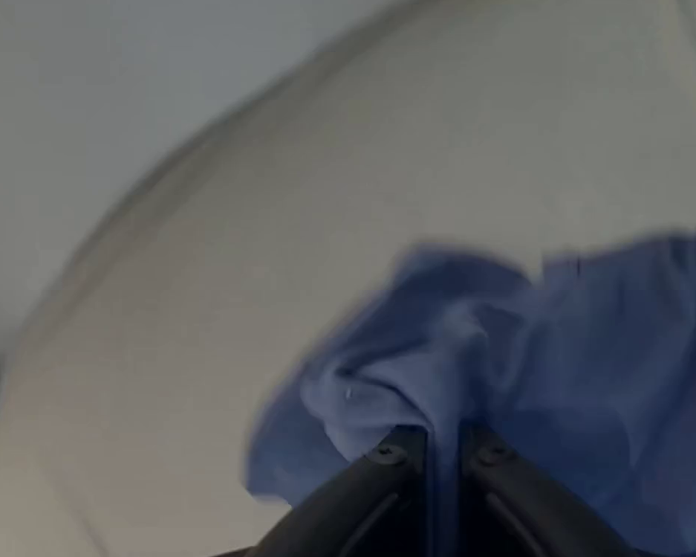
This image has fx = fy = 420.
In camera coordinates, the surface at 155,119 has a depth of 98.3 centimetres.
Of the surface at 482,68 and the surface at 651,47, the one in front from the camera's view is the surface at 651,47.
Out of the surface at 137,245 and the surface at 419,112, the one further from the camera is the surface at 137,245.
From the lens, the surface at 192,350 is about 39.2 centimetres away.
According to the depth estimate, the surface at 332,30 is 98.1 centimetres from the camera.
